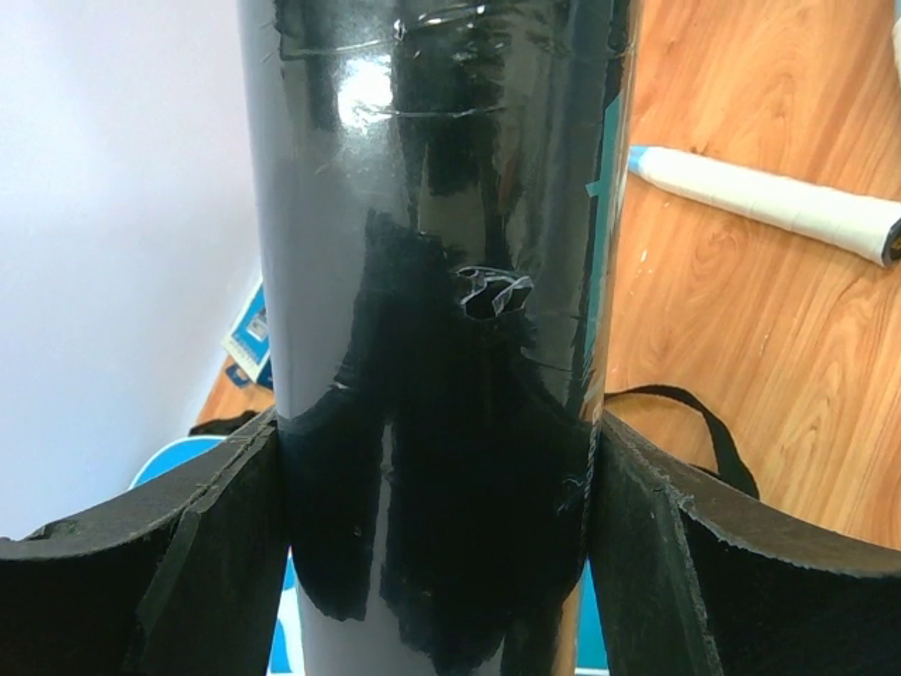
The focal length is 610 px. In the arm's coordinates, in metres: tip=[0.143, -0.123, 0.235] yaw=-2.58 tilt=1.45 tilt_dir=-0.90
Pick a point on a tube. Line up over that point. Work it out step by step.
Tube: pixel (438, 106)
Going straight down, the gripper lands at: (748, 551)
Gap right in the picture: about 0.056 m (as if seen from straight overhead; perspective puts the point's pixel left of the landing spot)
Gap up in the picture: about 0.008 m
Picture right, in the arm's axes = (cos(yaw), sin(yaw)) = (cos(-2.58), sin(-2.58)) = (-0.846, -0.533)
Picture up, in the arm's axes = (-sin(yaw), cos(yaw)) = (0.533, -0.846)
Move = gap right * picture right + gap up * picture up = 0.056 * (-0.846, -0.533) + 0.008 * (0.533, -0.846) = (-0.043, -0.037) m
Goal = tip + move = (0.143, -0.123) + (-0.043, -0.037) = (0.100, -0.160) m
Length of the move = sqrt((-0.043)^2 + (-0.037)^2) = 0.057 m
Lined up before the move (within 0.02 m)? 0.057 >= 0.02, so no
